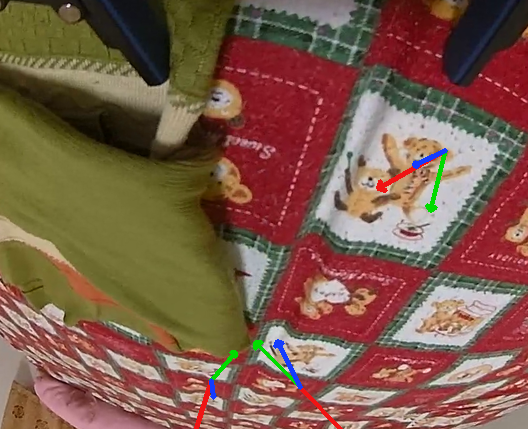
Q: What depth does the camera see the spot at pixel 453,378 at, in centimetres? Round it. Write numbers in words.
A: Twenty-eight centimetres
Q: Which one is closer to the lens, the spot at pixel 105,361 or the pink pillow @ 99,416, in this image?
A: The spot at pixel 105,361
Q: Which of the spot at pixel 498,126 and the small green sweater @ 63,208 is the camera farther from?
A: The small green sweater @ 63,208
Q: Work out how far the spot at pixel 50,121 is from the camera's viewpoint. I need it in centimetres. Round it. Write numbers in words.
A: Eleven centimetres
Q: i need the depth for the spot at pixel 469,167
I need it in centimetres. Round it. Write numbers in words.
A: Twelve centimetres
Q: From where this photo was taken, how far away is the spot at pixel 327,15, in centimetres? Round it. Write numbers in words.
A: Nine centimetres
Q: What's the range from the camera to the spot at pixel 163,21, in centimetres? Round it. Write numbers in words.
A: Nine centimetres
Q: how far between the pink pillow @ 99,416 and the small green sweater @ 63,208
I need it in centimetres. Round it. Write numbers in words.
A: One hundred nine centimetres
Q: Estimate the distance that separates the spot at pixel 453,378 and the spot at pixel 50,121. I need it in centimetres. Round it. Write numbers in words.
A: Forty centimetres
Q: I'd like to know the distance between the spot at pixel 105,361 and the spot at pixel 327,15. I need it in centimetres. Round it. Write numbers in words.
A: Fifty-three centimetres
